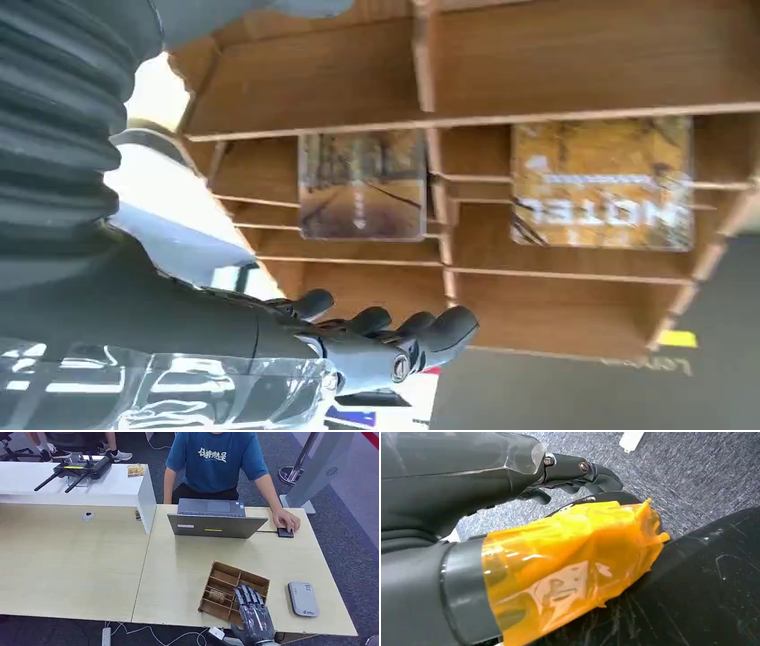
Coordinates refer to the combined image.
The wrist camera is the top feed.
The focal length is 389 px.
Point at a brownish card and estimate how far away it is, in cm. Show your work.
Location: (361, 183)
Edge pixels: (298, 185), (426, 185)
Apparent size = 426 - 298 = 128 px
Physical size ≈ 5.7 cm
Distance = focal length * physical size / apparent size = 389 * 5.7 / 128 = 17.3 cm
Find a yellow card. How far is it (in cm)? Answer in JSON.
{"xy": [601, 183], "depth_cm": 13.4}
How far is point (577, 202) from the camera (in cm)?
13.5
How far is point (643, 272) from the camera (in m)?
0.168
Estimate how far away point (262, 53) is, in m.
0.169
